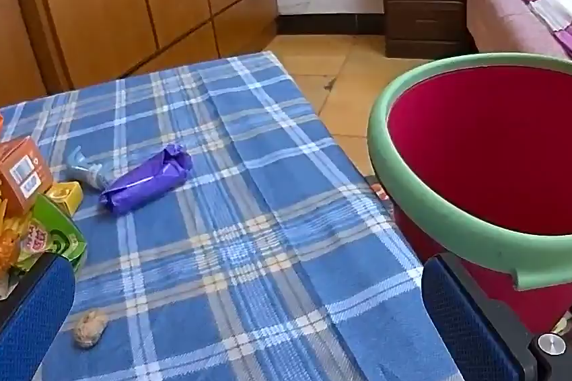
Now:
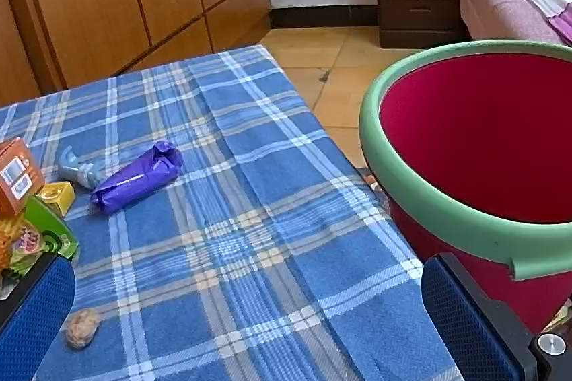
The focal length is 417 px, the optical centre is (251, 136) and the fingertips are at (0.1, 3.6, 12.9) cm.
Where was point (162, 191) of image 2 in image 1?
[171, 194]
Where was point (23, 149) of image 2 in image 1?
[33, 147]
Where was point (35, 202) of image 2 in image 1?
[44, 201]
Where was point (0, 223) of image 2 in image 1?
[8, 221]
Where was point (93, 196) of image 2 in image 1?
[102, 197]
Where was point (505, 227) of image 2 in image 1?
[509, 237]
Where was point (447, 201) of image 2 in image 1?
[453, 211]
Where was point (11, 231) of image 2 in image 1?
[19, 229]
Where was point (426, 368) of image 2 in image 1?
[430, 374]
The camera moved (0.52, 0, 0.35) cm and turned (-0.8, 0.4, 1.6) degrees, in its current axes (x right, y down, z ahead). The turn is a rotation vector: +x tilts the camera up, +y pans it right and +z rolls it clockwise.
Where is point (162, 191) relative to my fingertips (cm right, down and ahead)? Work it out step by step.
Match in image 1: (171, 194)
Lens distortion: small
Without the rotation = (171, 194) rotated by (0.8, -0.4, -1.6) degrees = (170, 190)
Disparity in x = 170 - 162 = 8 px, too small to triangulate
Estimated depth: about 30.3 cm
Right of the camera = (x - centre x) * depth / focal length = (162 - 251) * 30.3 / 417 = -6.5 cm
Down from the camera = (y - centre y) * depth / focal length = (191 - 136) * 30.3 / 417 = 4.0 cm
From the fingertips = (right, down, depth) - fingertips = (-6.5, 4.0, 30.3) - (0.1, 3.6, 12.9) = (-6.6, 0.4, 17.4) cm
If I closed now, would that point be between the fingertips? no
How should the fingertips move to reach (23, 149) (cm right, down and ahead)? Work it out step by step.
Match in image 1: (33, 147)
Lens distortion: too large to triangulate
Estimated depth: about 28.5 cm
Right of the camera: about -17.5 cm
Down from the camera: about 1.0 cm
From the fingertips = (right, down, depth) - fingertips = (-17.5, 1.0, 28.5) - (0.1, 3.6, 12.9) = (-17.6, -2.6, 15.6) cm
If I closed now, would that point be between the fingertips? no
